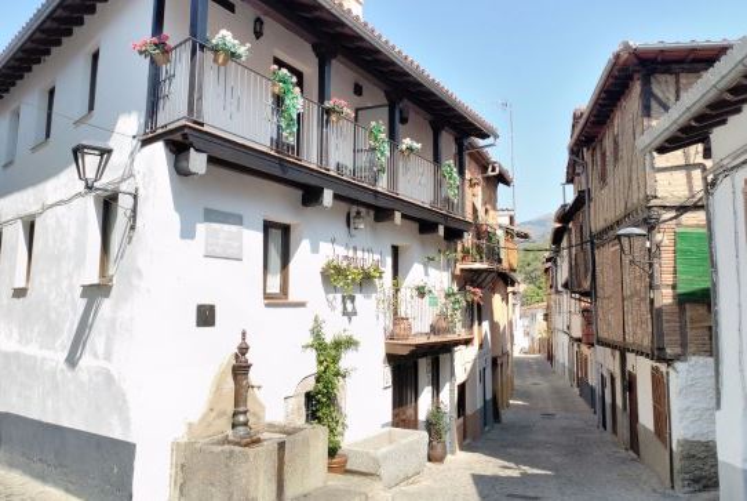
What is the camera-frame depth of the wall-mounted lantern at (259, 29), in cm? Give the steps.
Opposite edges: (258, 16), (258, 40)
Actual span across the view ≈ 38.2 cm
Apparent span = 40 - 16 = 24 px
Focal length ≈ 580 px
Depth = focal length × actual span / apparent span = 580 × 38.2 / 24 = 923.2 cm
